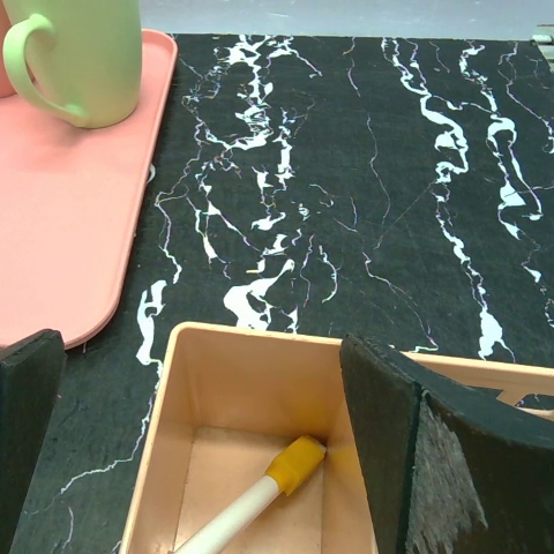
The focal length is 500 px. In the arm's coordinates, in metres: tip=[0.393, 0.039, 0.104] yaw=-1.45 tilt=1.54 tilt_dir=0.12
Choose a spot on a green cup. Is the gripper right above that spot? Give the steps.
Green cup: at (72, 43)
Spot straight below the gripper: (211, 449)
Gap right in the picture: about -0.081 m
Gap up in the picture: about 0.219 m
Picture right, in the arm's axes = (cos(yaw), sin(yaw)) = (cos(-1.45), sin(-1.45)) = (0.121, -0.993)
Picture up, in the arm's axes = (-sin(yaw), cos(yaw)) = (0.993, 0.121)
Move = gap right * picture right + gap up * picture up = -0.081 * (0.121, -0.993) + 0.219 * (0.993, 0.121) = (0.208, 0.107) m
Target = tip + move = (0.393, 0.039) + (0.208, 0.107) = (0.601, 0.146) m
Distance to move = sqrt(0.208^2 + 0.107^2) = 0.234 m
Lined up (within 0.02 m)? 0.234 >= 0.02, so no
